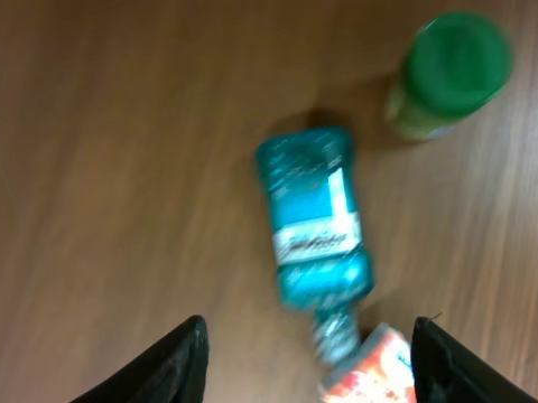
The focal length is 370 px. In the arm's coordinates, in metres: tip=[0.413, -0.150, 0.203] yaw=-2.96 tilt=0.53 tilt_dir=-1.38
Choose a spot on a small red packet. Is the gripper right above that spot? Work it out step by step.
Small red packet: at (371, 378)
Spot straight below the gripper: (311, 272)
Gap right in the picture ~ 0.043 m
Gap up in the picture ~ -0.072 m
Picture right, in the arm's axes = (cos(yaw), sin(yaw)) = (cos(-2.96), sin(-2.96)) = (-0.984, -0.181)
Picture up, in the arm's axes = (-sin(yaw), cos(yaw)) = (0.181, -0.984)
Move = gap right * picture right + gap up * picture up = 0.043 * (-0.984, -0.181) + (-0.072) * (0.181, -0.984) = (-0.055, 0.063) m
Goal = tip + move = (0.413, -0.150) + (-0.055, 0.063) = (0.358, -0.087) m
Distance to move = sqrt((-0.055)**2 + 0.063**2) = 0.084 m
Lined up (within 0.02 m)? 0.084 >= 0.02, so no
